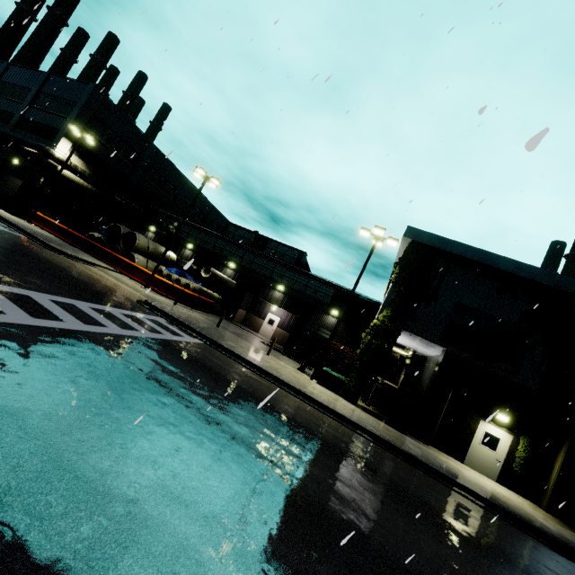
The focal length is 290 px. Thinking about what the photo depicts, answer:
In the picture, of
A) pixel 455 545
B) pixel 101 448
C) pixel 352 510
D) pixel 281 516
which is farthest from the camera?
pixel 455 545

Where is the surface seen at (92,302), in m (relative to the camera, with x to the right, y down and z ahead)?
(-7.64, 0.58, 11.24)

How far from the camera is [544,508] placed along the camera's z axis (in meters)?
13.0

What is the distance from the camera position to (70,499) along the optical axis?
10.1 feet

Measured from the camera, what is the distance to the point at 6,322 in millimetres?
6266

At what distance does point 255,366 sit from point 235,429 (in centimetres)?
684

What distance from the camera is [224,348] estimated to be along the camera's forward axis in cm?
1405

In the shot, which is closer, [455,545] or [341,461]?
[455,545]

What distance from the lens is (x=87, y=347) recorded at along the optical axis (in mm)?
7023

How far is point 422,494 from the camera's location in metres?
8.37

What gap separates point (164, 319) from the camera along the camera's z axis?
48.6 feet

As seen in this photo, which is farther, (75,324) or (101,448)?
(75,324)

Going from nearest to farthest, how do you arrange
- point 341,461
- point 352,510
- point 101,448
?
1. point 101,448
2. point 352,510
3. point 341,461

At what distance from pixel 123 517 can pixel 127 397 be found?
9.34ft

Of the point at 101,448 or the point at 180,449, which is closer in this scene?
the point at 101,448

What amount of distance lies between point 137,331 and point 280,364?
9.01 meters

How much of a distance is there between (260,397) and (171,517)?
6.50 m

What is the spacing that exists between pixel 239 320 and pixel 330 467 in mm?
24427

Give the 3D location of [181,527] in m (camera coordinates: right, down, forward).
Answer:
(-1.25, 2.85, 3.41)

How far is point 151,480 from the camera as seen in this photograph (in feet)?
12.8

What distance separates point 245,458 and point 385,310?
13029 millimetres

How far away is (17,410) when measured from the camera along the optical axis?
3949 mm

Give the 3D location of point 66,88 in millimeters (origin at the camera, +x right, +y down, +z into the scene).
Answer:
(-23194, -20841, 30109)
